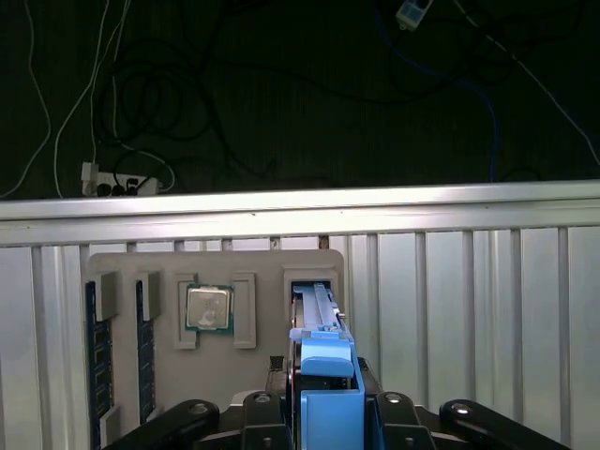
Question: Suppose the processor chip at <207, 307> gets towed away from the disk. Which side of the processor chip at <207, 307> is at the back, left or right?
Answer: right

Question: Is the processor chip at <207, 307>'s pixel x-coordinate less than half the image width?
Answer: yes

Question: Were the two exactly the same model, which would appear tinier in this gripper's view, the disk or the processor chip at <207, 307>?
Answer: the processor chip

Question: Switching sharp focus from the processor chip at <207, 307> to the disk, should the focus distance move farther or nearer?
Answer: nearer

